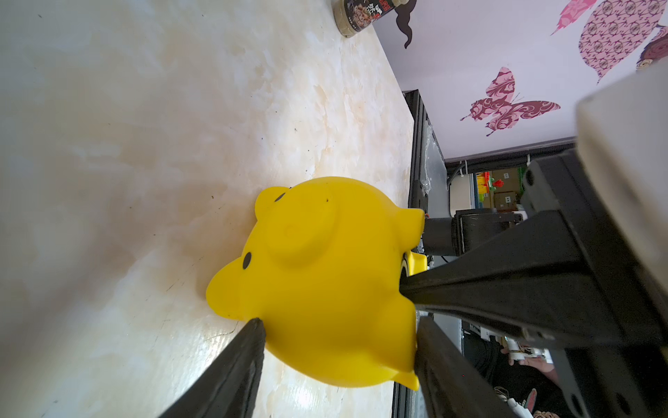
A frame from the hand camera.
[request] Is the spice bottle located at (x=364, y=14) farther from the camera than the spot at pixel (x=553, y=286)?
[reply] yes
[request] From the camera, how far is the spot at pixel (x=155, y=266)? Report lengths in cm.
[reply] 11.3 cm
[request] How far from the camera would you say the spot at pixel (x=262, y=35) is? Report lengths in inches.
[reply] 6.9 in
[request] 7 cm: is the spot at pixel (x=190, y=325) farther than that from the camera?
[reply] yes
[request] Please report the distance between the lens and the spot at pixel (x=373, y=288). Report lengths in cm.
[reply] 9.9 cm
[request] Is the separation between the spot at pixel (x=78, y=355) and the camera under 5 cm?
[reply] no
